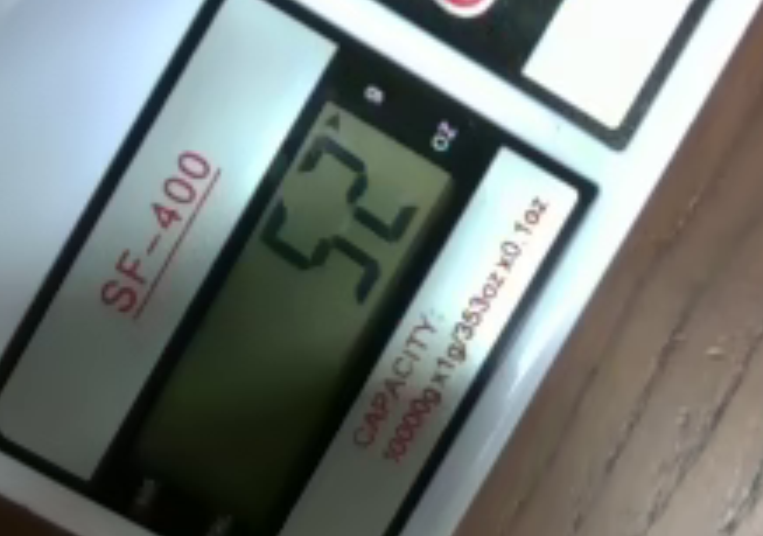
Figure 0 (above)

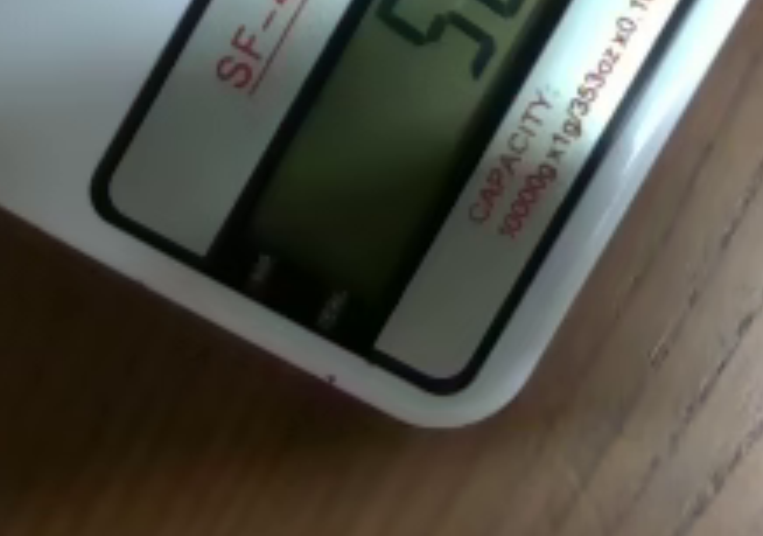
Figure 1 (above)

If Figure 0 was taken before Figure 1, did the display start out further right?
no
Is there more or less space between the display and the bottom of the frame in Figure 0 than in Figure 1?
less
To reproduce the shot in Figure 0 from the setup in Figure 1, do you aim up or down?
up
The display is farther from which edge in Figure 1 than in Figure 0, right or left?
left
